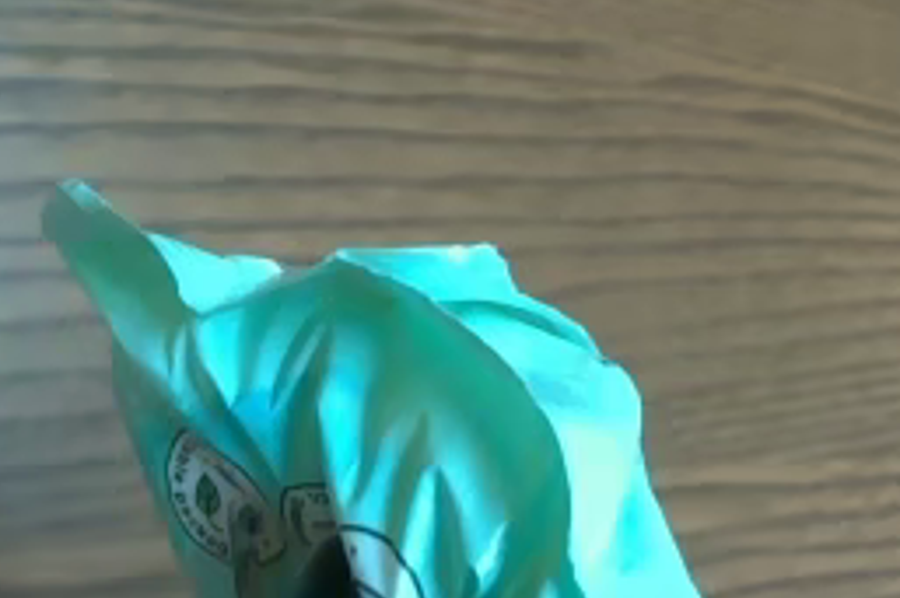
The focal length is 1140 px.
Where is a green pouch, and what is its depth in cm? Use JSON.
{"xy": [365, 396], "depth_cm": 9.0}
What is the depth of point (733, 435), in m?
0.317
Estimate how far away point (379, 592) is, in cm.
8.1
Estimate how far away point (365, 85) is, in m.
0.271
